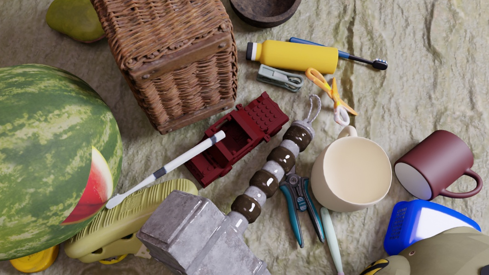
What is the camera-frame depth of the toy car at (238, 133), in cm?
62.8
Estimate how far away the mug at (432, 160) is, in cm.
61.5
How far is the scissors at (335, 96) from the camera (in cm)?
64.5
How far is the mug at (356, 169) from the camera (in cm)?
60.2
